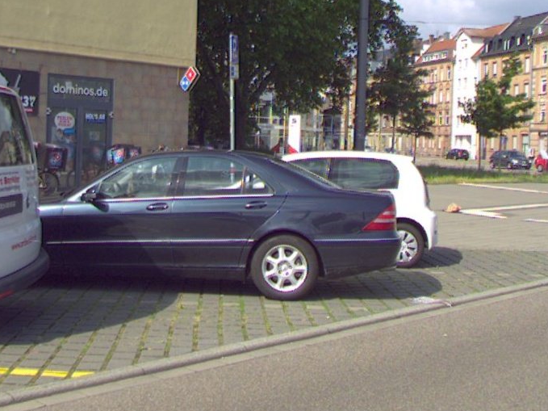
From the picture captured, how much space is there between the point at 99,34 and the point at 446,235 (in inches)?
372

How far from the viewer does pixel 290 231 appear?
7.74 metres

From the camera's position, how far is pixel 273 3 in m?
28.9

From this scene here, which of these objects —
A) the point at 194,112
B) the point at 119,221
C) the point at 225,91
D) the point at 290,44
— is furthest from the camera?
the point at 194,112

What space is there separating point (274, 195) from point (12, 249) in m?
2.54

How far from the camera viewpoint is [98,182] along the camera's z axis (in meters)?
9.39

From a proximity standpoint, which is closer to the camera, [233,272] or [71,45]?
[233,272]

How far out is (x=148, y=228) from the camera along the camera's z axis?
782 cm

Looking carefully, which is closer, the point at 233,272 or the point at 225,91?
the point at 233,272

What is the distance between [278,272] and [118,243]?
159 centimetres

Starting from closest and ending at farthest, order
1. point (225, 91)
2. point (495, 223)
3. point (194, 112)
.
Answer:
1. point (495, 223)
2. point (225, 91)
3. point (194, 112)

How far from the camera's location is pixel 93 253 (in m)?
7.85

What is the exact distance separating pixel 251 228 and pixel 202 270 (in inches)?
24.7

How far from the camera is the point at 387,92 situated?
3208cm

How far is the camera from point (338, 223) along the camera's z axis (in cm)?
787

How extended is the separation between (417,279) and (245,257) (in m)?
2.56

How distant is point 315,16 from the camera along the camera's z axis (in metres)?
31.3

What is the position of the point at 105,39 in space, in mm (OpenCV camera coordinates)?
(-4125, -3899, 19015)

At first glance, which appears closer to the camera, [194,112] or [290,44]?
[290,44]

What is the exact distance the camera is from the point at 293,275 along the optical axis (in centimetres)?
788

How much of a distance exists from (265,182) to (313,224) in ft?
1.99

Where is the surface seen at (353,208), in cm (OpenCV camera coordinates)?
(73, 2, 790)

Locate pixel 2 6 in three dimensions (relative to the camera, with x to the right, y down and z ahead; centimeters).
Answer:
(-599, -421, 1683)
